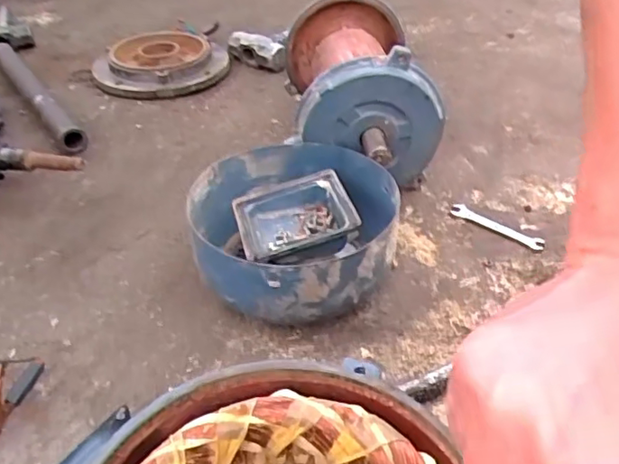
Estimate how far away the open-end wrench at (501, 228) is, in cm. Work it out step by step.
Opposite edges: (450, 207), (544, 246)
Physical size parallel to the image plane ~ 12.2 cm
Size in pixels = sqrt((544 - 450)**2 + (246 - 207)**2) = 102 px
Focal length ~ 610 px
Depth = focal length * physical size / size in pixels = 610 * 12.2 / 102 = 73.0 cm
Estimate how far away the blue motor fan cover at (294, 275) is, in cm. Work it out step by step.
Opposite edges: (187, 219), (399, 219)
Physical size parallel to the image plane ~ 22.8 cm
Size in pixels = 399 - 187 = 212 px
Depth = focal length * physical size / size in pixels = 610 * 22.8 / 212 = 65.6 cm
